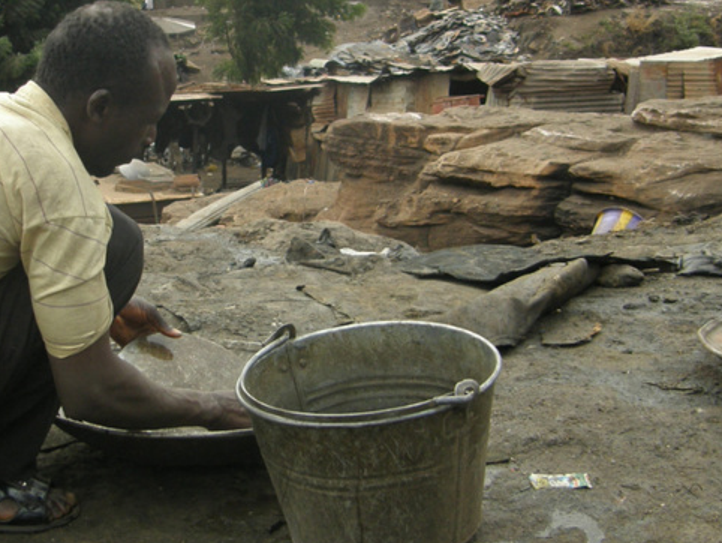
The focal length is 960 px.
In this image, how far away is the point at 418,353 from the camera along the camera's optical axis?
2.31 m

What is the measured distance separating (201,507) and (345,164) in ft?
22.0

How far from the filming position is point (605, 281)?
4.25m

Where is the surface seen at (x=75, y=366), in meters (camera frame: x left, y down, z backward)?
(0.55, 0.19, -1.83)

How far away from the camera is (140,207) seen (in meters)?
12.0

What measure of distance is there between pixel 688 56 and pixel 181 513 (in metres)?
12.8

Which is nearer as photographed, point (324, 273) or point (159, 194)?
point (324, 273)

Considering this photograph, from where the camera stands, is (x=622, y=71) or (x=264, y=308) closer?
(x=264, y=308)

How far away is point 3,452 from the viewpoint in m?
2.14

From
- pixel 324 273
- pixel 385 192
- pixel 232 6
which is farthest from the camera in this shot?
pixel 232 6

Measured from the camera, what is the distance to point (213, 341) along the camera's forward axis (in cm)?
316

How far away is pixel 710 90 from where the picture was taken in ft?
41.8

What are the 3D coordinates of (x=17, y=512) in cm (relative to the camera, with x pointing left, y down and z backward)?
(77, 54, -212)

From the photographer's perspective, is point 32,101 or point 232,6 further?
point 232,6

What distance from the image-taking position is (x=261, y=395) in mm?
2173

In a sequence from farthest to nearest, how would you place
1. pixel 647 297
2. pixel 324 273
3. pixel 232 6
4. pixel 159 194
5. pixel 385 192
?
1. pixel 232 6
2. pixel 159 194
3. pixel 385 192
4. pixel 324 273
5. pixel 647 297

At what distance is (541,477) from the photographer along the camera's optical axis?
2.43m

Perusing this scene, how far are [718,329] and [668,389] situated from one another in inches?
10.3

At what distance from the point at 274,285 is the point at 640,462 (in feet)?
7.73

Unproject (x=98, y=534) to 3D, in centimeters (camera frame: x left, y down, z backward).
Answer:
(59, 59, -215)

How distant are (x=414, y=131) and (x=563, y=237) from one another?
253 centimetres

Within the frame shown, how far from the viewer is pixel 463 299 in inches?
166

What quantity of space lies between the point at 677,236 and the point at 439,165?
2247 mm
